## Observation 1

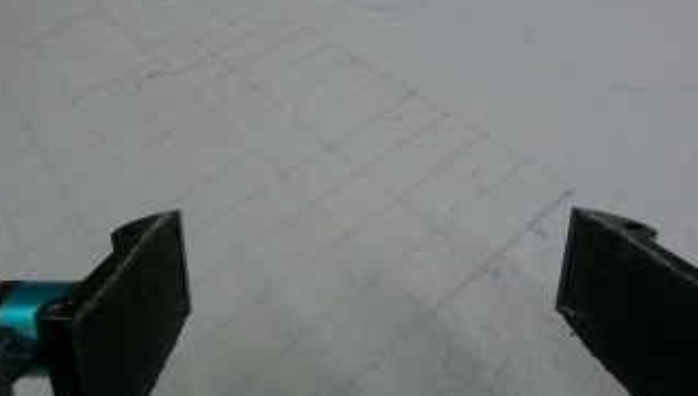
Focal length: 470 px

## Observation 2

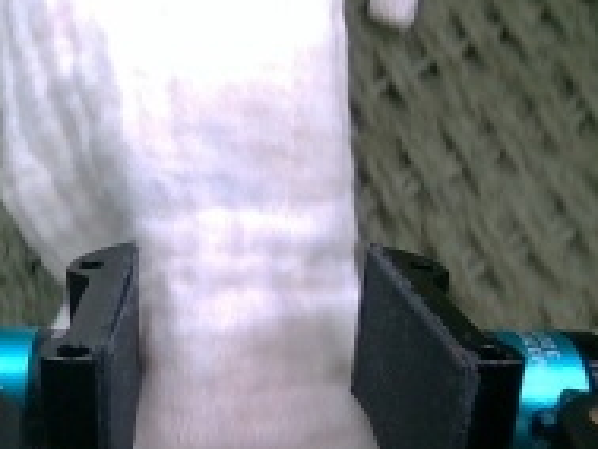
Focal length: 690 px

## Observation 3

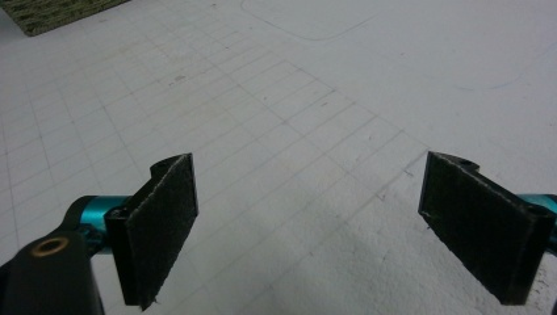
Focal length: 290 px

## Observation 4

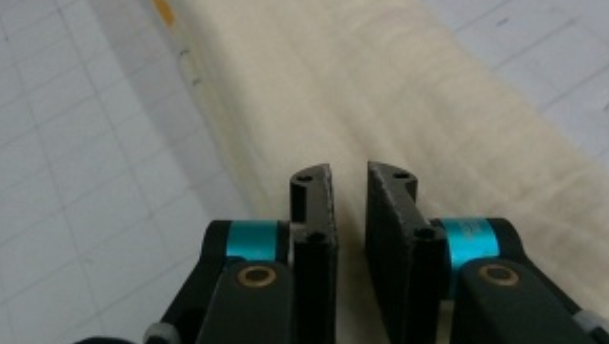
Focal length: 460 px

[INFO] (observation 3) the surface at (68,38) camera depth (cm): 32
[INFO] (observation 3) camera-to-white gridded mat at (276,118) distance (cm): 20
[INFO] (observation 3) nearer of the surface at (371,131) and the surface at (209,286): surface at (209,286)
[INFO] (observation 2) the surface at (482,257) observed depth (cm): 16
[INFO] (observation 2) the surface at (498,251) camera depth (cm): 16
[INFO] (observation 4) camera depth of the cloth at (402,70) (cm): 12
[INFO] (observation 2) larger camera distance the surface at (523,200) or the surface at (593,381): surface at (523,200)
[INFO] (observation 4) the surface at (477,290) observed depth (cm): 6
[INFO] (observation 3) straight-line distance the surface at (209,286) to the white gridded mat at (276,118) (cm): 11
